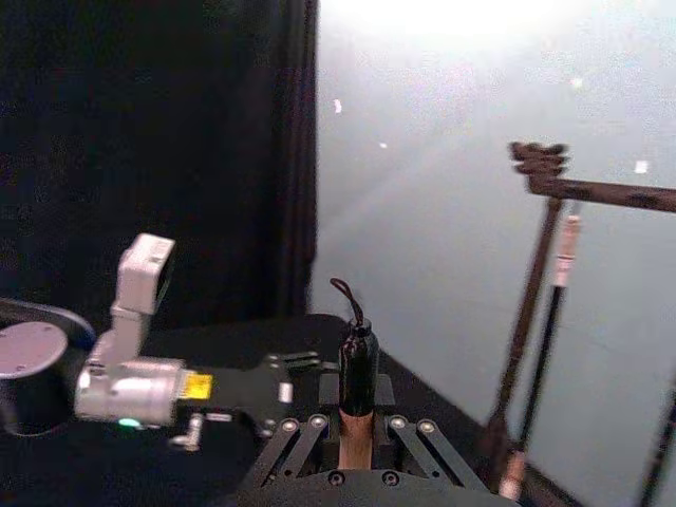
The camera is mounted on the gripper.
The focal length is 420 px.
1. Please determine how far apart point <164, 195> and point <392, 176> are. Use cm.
47.2 cm
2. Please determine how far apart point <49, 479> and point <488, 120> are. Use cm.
64.9 cm
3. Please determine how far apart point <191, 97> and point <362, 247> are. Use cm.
46.7 cm
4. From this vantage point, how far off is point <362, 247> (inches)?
32.7 in
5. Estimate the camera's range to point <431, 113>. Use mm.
637 mm
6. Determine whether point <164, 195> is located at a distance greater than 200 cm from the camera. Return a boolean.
false
